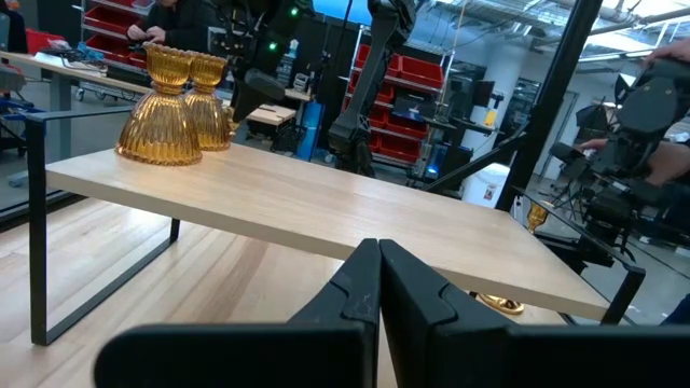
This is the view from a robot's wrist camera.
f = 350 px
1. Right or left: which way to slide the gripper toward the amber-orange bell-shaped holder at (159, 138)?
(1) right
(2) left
2
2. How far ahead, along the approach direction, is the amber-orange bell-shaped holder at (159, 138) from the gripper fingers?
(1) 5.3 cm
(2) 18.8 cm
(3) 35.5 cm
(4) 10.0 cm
2
